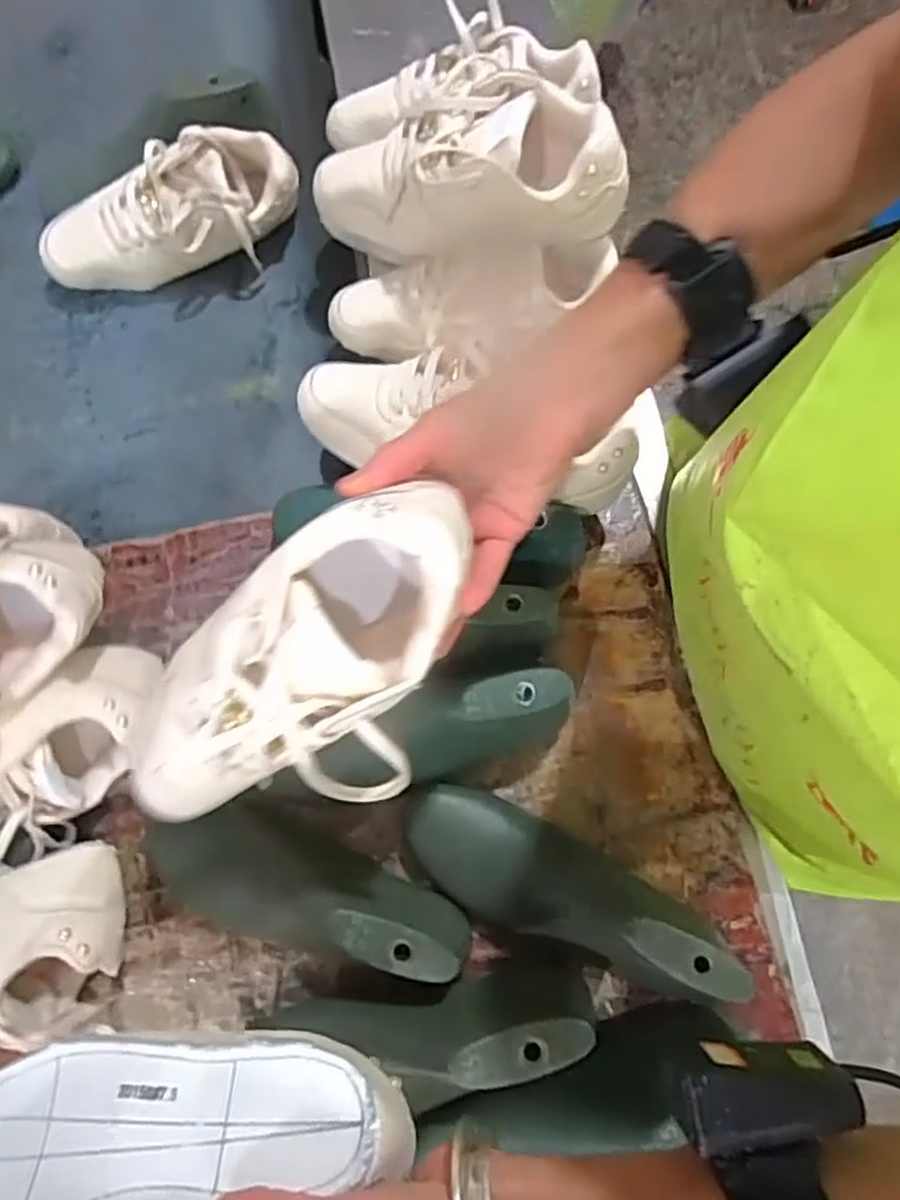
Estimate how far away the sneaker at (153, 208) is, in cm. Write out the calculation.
Edge pixels: (39, 239), (298, 190)
Physical size across the line of sight: about 25.5 cm
Size in pixels = sqrt((298 - 39)^2 + (239 - 190)^2) = 264 px
Focal length: about 710 px
Distance = focal length * physical size / size in pixels = 710 * 25.5 / 264 = 68.6 cm
